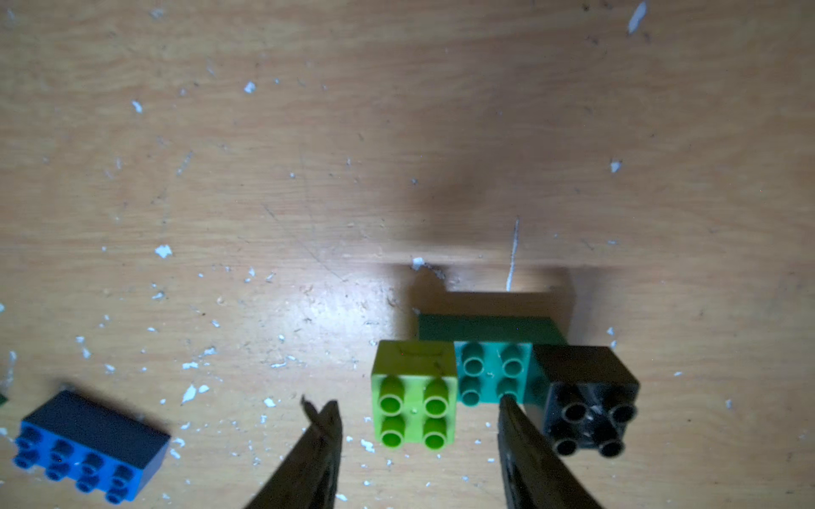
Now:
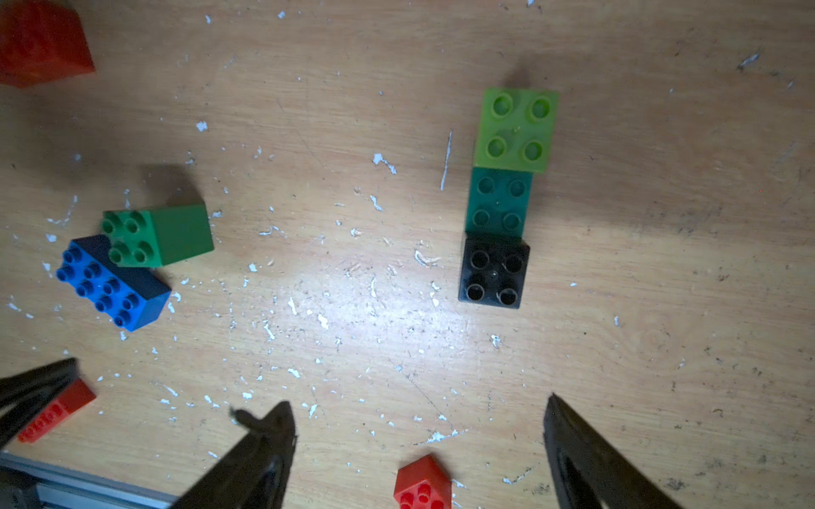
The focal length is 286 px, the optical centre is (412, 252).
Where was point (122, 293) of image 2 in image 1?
[108, 467]
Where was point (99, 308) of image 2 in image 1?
[84, 489]
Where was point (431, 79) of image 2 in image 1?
[487, 155]
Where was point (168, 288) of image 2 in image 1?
[166, 435]
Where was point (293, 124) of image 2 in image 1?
[293, 235]
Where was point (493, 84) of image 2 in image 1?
[576, 152]
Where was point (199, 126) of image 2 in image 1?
[160, 251]
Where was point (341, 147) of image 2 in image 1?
[365, 256]
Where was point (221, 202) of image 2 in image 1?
[212, 338]
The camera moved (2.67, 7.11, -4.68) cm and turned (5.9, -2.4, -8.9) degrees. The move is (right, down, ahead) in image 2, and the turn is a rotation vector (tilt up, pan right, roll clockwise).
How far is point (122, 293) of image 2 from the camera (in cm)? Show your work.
Same point in image 1: (108, 467)
Lens distortion: small, but non-square pixels can throw off triangulation
Depth by eye ≈ 19.9 cm
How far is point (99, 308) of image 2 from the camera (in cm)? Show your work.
Same point in image 1: (84, 489)
Lens distortion: small, but non-square pixels can throw off triangulation
Depth by eye ≈ 20.0 cm
